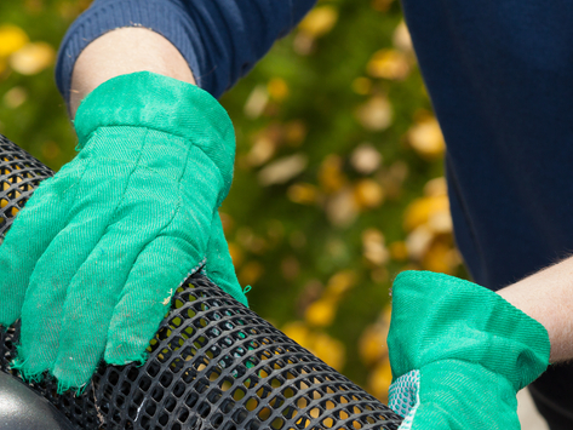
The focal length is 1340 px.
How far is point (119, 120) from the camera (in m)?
0.841
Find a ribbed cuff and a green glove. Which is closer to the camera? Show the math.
Ribbed cuff: at (127, 17), depth ≈ 96.9 cm
Green glove: at (116, 229), depth ≈ 78.4 cm
Depths: 78.4 < 96.9
Closer: green glove
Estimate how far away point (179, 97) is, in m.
0.847
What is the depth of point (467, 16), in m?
1.023
